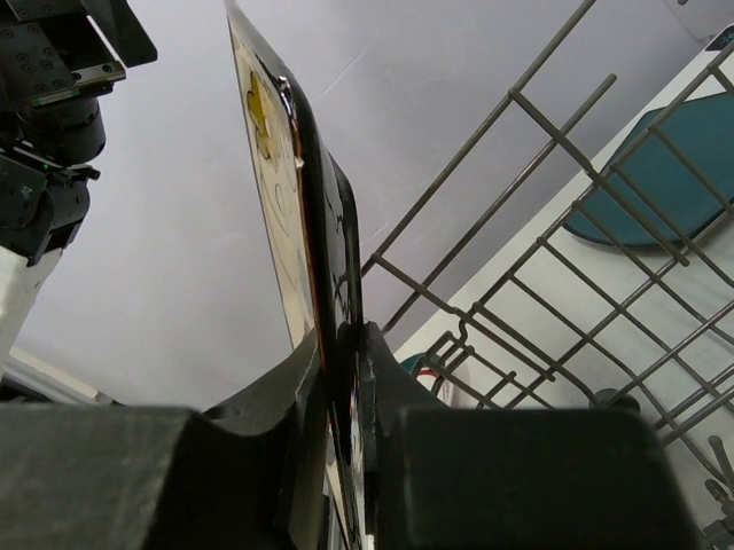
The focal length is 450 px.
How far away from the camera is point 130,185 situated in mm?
657

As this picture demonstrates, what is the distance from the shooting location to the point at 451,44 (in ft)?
1.927

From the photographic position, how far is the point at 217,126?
62.6 centimetres

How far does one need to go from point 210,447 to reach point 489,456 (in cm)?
2.2

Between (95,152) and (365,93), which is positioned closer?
(95,152)

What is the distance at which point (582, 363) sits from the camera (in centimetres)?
40.4

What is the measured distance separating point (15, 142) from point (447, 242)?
0.540 m

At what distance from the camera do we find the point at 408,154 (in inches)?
25.49

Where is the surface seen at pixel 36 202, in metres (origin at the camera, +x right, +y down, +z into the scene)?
(-0.264, -0.063, 0.354)

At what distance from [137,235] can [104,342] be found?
0.222m

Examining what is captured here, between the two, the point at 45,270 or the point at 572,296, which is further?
the point at 572,296

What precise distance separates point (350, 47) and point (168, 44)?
238 mm

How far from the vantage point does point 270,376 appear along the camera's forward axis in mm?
95

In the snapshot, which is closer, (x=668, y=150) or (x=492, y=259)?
(x=668, y=150)

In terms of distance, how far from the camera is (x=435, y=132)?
2.083 feet

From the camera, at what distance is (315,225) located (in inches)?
3.85

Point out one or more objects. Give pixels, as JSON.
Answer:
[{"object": "plate", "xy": [286, 195]}]

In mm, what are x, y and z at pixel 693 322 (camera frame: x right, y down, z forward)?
(251, 32, 342)
